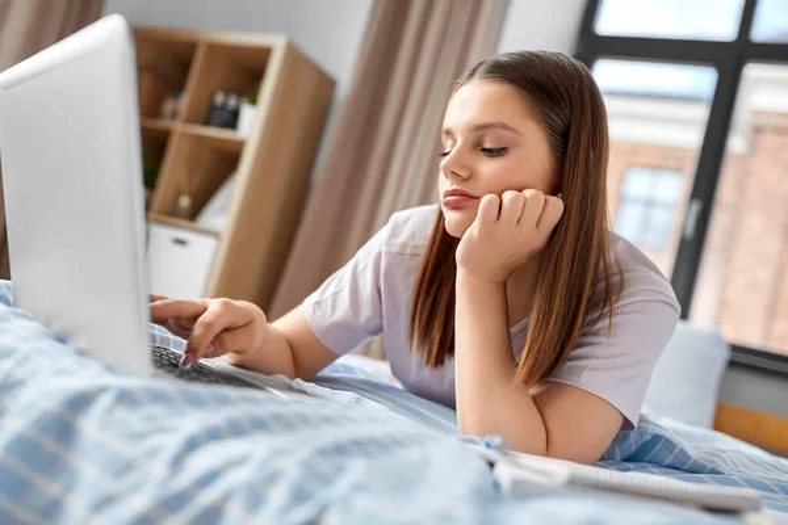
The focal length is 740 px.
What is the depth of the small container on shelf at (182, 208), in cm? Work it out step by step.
Edge pixels: (184, 194), (184, 218)
Physical span ≈ 10.1 cm
Span in the image = 218 - 194 = 24 px
Distance = focal length · physical span / span in the image = 740 · 10.1 / 24 = 311.4 cm
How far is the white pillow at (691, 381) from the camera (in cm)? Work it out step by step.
Edge pixels: (701, 326), (675, 421)
Physical span ≈ 29.9 cm
Span in the image = √((701 - 675)² + (421 - 326)²) = 98 px
Distance = focal length · physical span / span in the image = 740 · 29.9 / 98 = 225.8 cm
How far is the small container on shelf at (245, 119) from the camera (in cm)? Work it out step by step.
Edge pixels: (248, 99), (241, 135)
Physical span ≈ 14.5 cm
Span in the image = √((248 - 241)² + (135 - 99)²) = 37 px
Distance = focal length · physical span / span in the image = 740 · 14.5 / 37 = 290.0 cm
